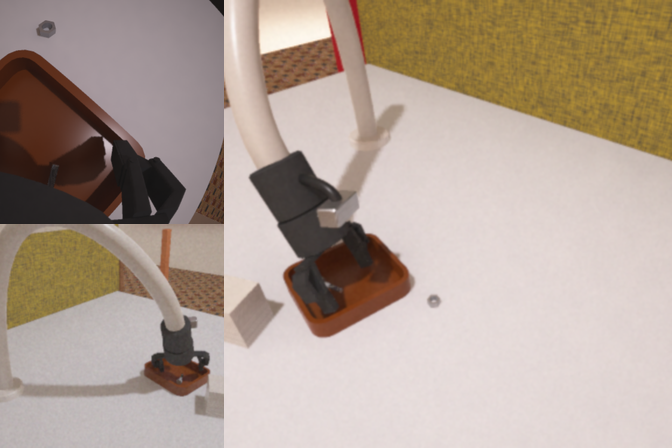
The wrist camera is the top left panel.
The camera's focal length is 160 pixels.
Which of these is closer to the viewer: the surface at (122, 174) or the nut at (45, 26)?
The nearer one is the surface at (122, 174).

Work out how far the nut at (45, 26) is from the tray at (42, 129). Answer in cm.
Roughly 10.5 cm.

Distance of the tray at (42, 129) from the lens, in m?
I'd estimate 0.122 m.

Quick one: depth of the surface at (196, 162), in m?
Looks like 0.187 m.

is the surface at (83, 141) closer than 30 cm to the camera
yes

